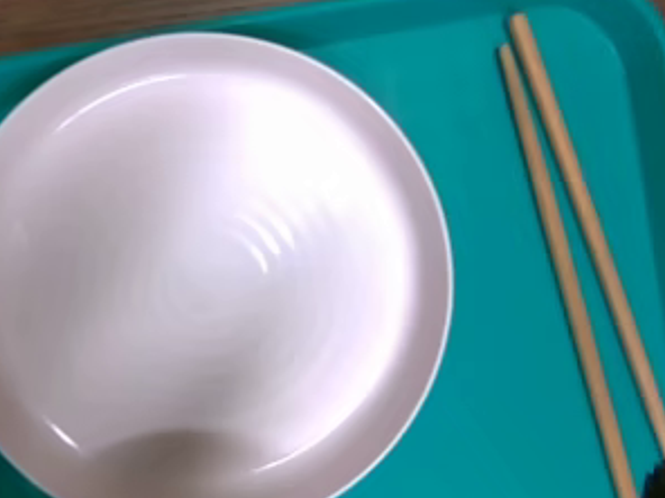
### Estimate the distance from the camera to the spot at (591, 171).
31.7 cm

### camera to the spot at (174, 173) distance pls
27.8 cm

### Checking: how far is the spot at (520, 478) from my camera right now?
32.0 cm

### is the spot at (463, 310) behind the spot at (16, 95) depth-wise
yes

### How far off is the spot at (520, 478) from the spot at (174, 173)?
19.5 cm

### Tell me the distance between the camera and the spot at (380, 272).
29.0 cm

